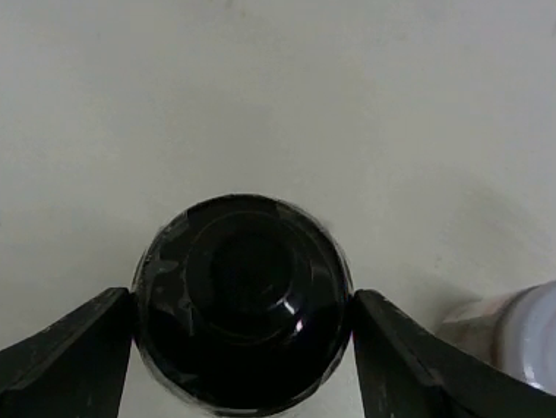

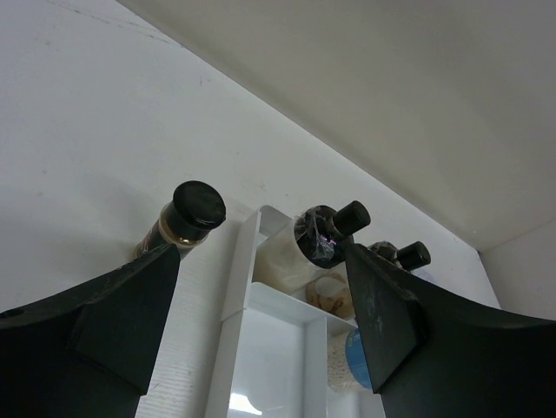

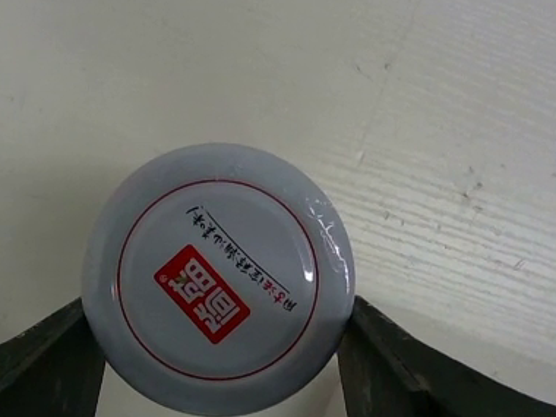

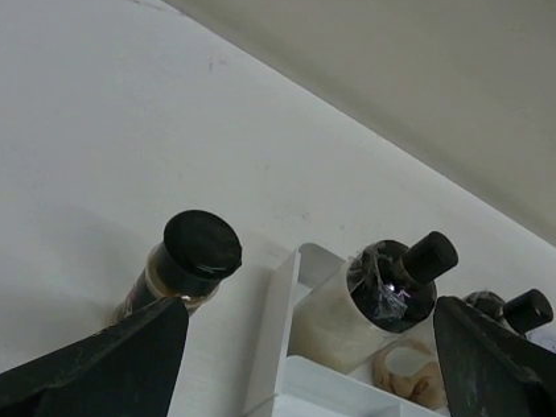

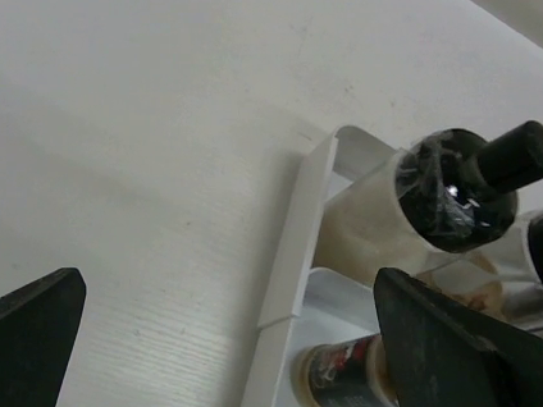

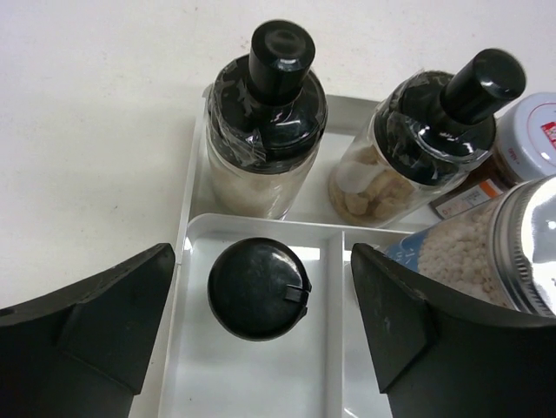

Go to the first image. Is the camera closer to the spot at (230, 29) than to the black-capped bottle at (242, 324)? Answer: No
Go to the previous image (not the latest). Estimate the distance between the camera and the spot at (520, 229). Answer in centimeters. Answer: 28.3
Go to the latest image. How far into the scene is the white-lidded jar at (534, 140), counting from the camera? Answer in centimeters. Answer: 18.9
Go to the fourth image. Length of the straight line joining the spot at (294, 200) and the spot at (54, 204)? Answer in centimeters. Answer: 21.3
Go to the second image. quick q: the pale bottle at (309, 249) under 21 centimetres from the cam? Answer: No
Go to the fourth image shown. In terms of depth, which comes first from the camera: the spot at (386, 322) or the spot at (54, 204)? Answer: spot at (386, 322)
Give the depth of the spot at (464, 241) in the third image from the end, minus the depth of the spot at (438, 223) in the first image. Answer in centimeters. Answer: 30.0
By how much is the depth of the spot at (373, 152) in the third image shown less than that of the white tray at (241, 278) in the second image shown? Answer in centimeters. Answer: 9.7
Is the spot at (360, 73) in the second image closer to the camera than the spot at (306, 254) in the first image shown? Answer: No
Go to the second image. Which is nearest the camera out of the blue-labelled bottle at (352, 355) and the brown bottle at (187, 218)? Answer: brown bottle
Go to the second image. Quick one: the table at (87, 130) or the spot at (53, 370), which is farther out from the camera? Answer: table at (87, 130)
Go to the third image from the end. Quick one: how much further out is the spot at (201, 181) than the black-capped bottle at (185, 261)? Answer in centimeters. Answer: 19.3
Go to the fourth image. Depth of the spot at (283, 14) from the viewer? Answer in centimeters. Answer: 61.1
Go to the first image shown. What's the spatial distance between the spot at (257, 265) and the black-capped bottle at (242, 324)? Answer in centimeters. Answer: 1.4
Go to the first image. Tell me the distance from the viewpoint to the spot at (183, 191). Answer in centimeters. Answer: 30.6
